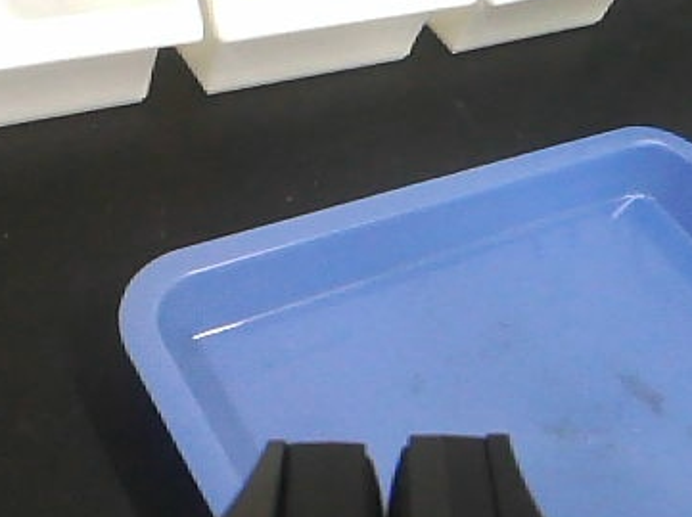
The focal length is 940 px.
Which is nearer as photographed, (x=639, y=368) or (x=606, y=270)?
(x=639, y=368)

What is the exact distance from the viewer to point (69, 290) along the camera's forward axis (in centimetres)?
38.9

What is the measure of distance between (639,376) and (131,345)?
0.744 feet

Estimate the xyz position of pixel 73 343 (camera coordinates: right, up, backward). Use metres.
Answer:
(-0.105, -0.033, -0.373)

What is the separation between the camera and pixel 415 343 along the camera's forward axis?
40.8 centimetres

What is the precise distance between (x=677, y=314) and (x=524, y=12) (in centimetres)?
21.2

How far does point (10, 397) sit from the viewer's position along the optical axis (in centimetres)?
35.2

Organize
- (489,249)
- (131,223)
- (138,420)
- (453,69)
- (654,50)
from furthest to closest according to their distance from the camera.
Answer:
(654,50), (453,69), (489,249), (131,223), (138,420)

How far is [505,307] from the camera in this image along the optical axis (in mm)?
434

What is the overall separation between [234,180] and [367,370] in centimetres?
11.9

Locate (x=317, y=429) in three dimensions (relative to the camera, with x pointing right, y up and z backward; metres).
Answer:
(-0.011, -0.067, -0.369)

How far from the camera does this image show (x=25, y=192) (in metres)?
0.417

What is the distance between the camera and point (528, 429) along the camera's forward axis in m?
0.392

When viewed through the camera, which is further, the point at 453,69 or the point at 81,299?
the point at 453,69

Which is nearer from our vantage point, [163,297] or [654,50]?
[163,297]

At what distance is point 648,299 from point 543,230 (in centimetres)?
6.1

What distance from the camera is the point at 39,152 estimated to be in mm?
434

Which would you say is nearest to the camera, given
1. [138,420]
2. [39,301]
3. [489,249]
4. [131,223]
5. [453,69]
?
[138,420]

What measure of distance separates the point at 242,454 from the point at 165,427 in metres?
0.030

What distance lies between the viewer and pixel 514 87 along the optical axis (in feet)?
1.829

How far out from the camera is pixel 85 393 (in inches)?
14.16

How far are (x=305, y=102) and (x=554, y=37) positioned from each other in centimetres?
19.5

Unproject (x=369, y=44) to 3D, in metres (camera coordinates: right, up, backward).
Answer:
(0.012, 0.116, -0.515)
